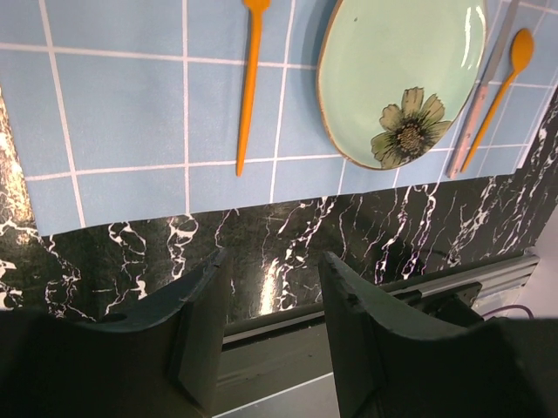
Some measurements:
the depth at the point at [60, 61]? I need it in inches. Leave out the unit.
8.4
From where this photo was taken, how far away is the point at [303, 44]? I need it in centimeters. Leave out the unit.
28.0
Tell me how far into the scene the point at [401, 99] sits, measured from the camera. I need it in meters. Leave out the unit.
0.345
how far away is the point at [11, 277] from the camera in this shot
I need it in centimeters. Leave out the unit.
26.1
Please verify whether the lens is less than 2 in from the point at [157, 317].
no
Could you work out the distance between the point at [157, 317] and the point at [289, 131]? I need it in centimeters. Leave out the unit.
26.1
